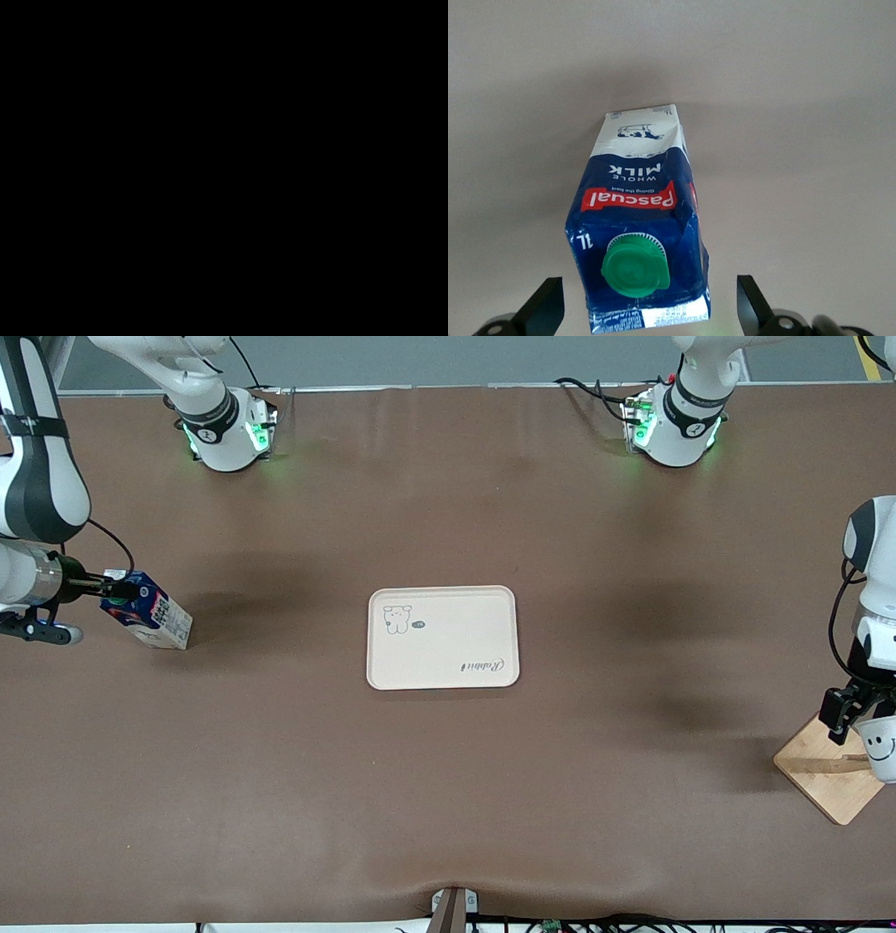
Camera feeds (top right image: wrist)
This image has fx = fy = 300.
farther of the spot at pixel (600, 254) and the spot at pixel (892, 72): The spot at pixel (892, 72).
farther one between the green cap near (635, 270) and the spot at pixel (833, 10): The spot at pixel (833, 10).
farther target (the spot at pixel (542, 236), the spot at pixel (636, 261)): The spot at pixel (542, 236).
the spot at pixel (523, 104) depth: 305 mm.
